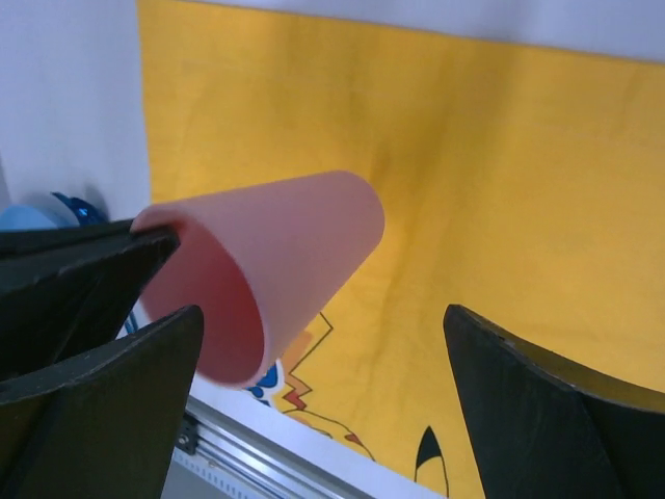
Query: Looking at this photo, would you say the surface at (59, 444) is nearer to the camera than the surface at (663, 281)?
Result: Yes.
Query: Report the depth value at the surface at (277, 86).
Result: 0.31 m.
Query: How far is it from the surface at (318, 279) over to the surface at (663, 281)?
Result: 0.22 m.
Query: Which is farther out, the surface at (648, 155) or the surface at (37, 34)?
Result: The surface at (37, 34).
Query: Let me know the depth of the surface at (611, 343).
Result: 0.27 m.
